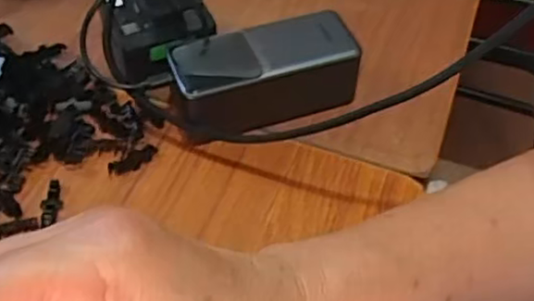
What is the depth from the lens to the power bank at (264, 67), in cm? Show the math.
Edge pixels: (170, 99), (361, 52)
True size across the view ≈ 14.0 cm
Apparent size = sqrt((361 - 170)^2 + (99 - 52)^2) = 197 px
Focal length ≈ 660 px
Distance = focal length * true size / apparent size = 660 * 14.0 / 197 = 46.9 cm
